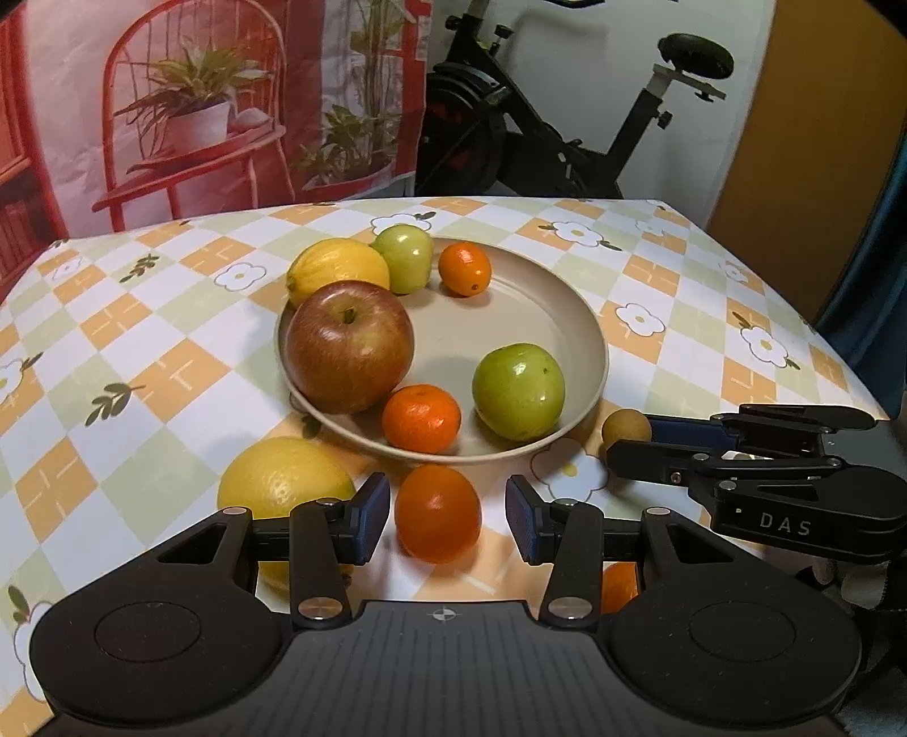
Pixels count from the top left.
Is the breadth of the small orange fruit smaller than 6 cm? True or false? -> True.
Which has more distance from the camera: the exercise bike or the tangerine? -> exercise bike
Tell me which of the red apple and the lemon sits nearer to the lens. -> red apple
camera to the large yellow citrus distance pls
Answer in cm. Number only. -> 13.7
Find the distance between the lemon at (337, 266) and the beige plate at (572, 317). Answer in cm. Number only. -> 15.5
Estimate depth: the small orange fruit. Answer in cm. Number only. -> 28.3
